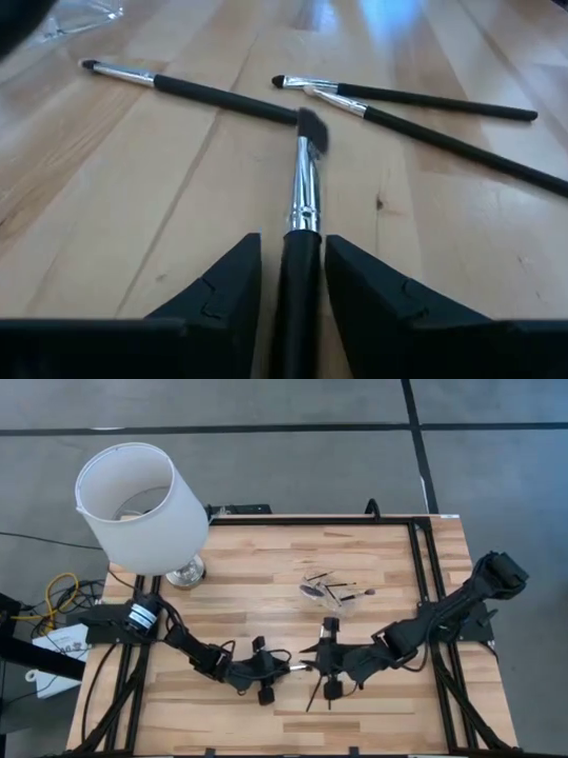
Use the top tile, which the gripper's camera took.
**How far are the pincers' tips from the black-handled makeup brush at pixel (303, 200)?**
roughly 2.3 centimetres

